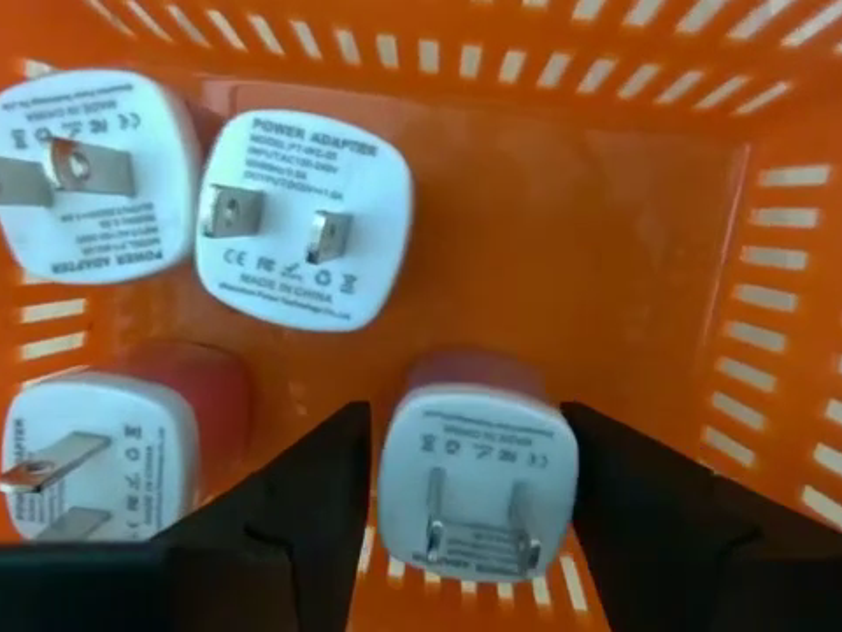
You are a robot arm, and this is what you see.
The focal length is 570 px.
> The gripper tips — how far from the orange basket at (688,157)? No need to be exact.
7 cm
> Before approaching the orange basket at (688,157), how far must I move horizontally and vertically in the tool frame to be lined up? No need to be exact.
right: 4 cm and up: 5 cm
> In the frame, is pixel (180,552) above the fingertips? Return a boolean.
false
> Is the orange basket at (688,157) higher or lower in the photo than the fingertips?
higher
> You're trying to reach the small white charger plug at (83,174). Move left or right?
left
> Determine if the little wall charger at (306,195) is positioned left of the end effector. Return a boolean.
true
